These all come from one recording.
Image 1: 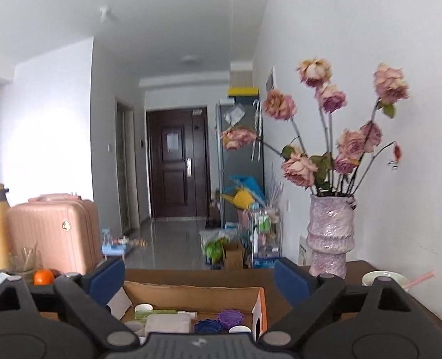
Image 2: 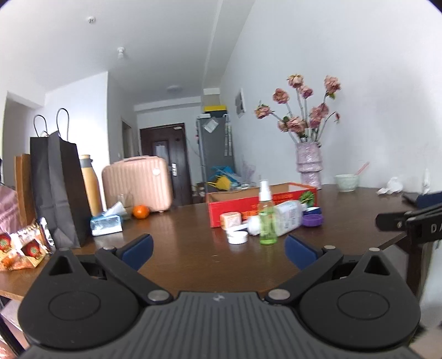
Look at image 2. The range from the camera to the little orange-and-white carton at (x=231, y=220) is 0.51 m.
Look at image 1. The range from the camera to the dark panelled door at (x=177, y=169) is 4.95 m.
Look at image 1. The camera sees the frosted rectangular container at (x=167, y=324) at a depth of 0.42 m.
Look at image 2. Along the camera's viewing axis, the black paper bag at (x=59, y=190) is 0.42 m out.
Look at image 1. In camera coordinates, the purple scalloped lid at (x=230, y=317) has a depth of 0.47 m.
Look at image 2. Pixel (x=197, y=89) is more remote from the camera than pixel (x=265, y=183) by 3.81 m.
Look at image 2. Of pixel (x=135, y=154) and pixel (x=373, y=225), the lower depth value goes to pixel (x=373, y=225).
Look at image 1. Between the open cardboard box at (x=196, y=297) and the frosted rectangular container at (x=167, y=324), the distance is 0.11 m.
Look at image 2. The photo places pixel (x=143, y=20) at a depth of 1.66 m.
